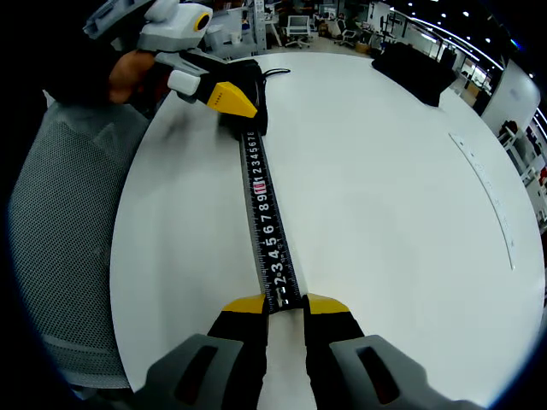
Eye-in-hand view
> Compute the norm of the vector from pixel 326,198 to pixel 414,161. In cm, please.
Approximately 14.5 centimeters
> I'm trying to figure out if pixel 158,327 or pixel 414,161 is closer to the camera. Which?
Pixel 158,327
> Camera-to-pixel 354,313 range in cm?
Approximately 11.6 centimeters
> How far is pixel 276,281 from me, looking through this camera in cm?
Approximately 11.8 centimeters
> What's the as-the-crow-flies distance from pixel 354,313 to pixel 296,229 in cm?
Approximately 8.5 centimeters
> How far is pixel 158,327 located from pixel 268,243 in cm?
Approximately 13.1 centimeters
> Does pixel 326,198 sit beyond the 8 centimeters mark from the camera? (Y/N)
Y
